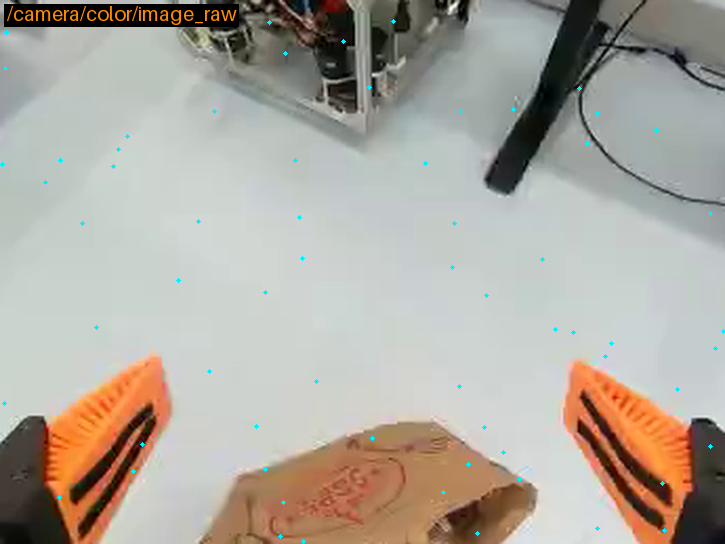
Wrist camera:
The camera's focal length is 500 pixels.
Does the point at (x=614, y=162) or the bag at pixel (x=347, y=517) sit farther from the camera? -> the point at (x=614, y=162)
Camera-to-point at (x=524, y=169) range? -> about 103.2 centimetres
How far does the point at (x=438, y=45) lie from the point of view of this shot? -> about 123.2 centimetres
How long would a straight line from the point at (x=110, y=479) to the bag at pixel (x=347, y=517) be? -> about 48.6 centimetres
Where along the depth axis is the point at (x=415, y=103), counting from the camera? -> about 115.3 centimetres
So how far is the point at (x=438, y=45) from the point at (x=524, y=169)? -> about 42.8 centimetres
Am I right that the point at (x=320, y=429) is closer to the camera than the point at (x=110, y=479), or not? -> no
